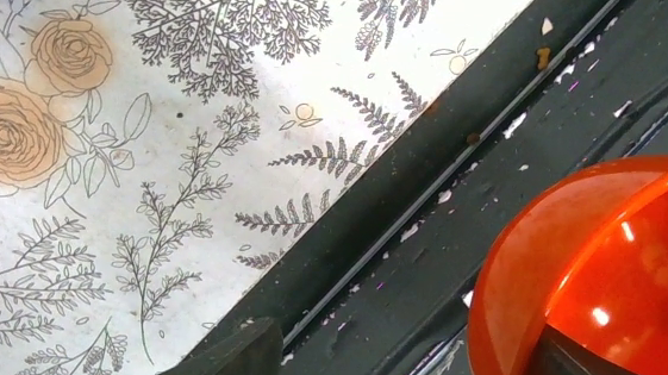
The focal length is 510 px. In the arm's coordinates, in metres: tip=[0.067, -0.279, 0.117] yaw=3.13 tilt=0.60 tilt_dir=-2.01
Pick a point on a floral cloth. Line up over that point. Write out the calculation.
Floral cloth: pixel (153, 108)
Going straight down, the gripper lands at: (343, 225)
Offset right in the picture ≈ -0.078 m
Offset up in the picture ≈ 0.056 m
Picture right, in the arm's axes = (cos(yaw), sin(yaw)) = (cos(3.13), sin(3.13)) = (-1.000, 0.012)
Picture up, in the arm's axes = (-sin(yaw), cos(yaw)) = (-0.012, -1.000)
Move = offset right · picture right + offset up · picture up = -0.078 · (-1.000, 0.012) + 0.056 · (-0.012, -1.000) = (0.077, -0.057) m
Target = tip + move = (0.067, -0.279) + (0.077, -0.057) = (0.144, -0.336) m
Length of the move = √(0.077² + (-0.057)²) = 0.096 m
Lined up before moving (within 0.02 m)? 0.096 ≥ 0.02, so no
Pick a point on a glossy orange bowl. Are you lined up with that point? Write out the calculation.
Glossy orange bowl: pixel (654, 237)
Going straight down, the gripper lands at: (343, 225)
Offset right in the picture ≈ 0.096 m
Offset up in the picture ≈ 0.015 m (measured in the arm's xy plane; from this camera angle, the point appears below the landing spot)
Picture right, in the arm's axes = (cos(yaw), sin(yaw)) = (cos(3.13), sin(3.13)) = (-1.000, 0.012)
Picture up, in the arm's axes = (-sin(yaw), cos(yaw)) = (-0.012, -1.000)
Move = offset right · picture right + offset up · picture up = 0.096 · (-1.000, 0.012) + 0.015 · (-0.012, -1.000) = (-0.096, -0.014) m
Target = tip + move = (0.067, -0.279) + (-0.096, -0.014) = (-0.029, -0.293) m
Length of the move = √((-0.096)² + (-0.014)²) = 0.097 m
Lined up (within 0.02 m)? 0.097 ≥ 0.02, so no
